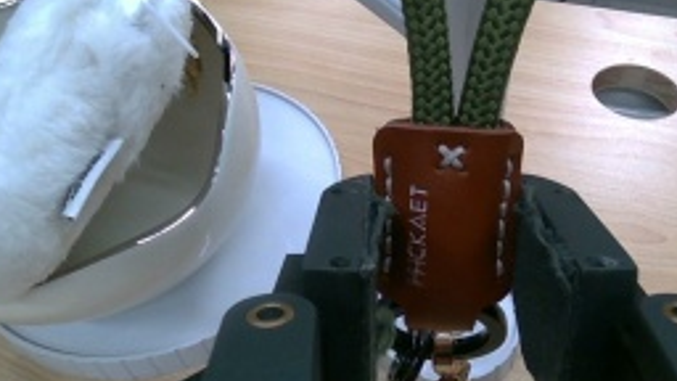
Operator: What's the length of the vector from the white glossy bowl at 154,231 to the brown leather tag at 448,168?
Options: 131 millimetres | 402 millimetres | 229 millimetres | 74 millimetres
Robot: 131 millimetres
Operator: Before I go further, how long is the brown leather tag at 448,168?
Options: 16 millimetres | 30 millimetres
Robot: 30 millimetres
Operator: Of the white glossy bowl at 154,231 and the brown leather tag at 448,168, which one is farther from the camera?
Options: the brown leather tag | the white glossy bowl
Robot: the white glossy bowl
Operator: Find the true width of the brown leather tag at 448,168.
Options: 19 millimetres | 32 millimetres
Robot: 19 millimetres
